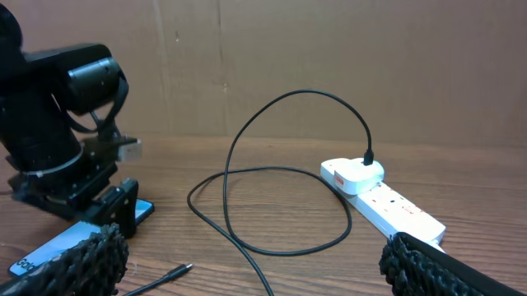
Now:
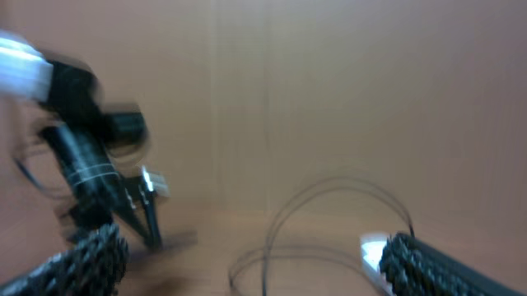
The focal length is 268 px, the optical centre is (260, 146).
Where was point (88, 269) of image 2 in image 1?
on the gripper
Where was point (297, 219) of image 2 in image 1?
[258, 142]
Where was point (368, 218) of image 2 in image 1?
[328, 137]
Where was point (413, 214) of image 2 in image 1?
[371, 130]
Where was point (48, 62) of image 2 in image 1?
moved
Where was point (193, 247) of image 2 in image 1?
[148, 175]
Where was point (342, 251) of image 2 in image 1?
[302, 167]
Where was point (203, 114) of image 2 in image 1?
[146, 31]
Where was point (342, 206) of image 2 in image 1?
[302, 127]
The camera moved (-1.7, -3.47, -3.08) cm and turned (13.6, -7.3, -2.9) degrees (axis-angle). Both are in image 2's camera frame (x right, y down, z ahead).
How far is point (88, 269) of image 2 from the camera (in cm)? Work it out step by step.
Same point in image 1: it moves with the camera, so can't triangulate
Depth by eye ≈ 7.3 cm
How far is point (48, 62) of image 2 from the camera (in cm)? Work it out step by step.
Same point in image 1: it moved, so can't triangulate
Depth by eye ≈ 30.9 cm
